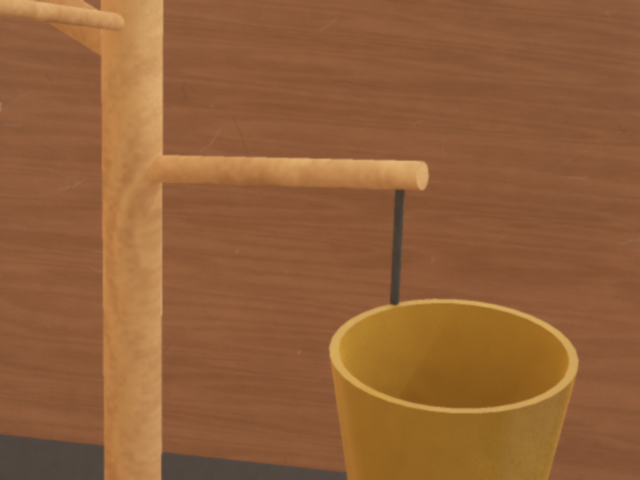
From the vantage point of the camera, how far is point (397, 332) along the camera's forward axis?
84.9 centimetres

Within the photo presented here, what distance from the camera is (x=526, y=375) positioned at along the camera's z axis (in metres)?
0.845

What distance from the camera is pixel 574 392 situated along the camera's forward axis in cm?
135.4

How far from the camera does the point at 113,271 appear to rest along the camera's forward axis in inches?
34.87

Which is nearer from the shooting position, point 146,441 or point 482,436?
point 482,436

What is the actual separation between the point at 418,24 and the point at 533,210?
12.0cm

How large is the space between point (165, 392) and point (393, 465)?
61.1 cm

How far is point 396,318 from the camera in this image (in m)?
0.848

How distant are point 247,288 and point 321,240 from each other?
5.3cm

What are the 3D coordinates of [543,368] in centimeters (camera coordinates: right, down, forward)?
(7.6, 4.4, 83.7)

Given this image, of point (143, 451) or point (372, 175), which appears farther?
point (143, 451)

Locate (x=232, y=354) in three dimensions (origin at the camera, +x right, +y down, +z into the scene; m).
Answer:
(-0.049, 0.065, 1.381)

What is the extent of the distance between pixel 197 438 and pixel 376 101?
0.776 feet

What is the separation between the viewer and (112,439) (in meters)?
0.915

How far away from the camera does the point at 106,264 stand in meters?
0.888

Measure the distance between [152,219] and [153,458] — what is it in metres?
0.098

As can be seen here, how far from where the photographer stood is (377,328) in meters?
0.844

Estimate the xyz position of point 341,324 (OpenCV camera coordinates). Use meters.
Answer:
(0.012, 0.047, 1.361)

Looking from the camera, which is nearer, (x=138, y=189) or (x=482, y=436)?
(x=482, y=436)

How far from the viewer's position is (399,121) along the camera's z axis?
130.7 cm
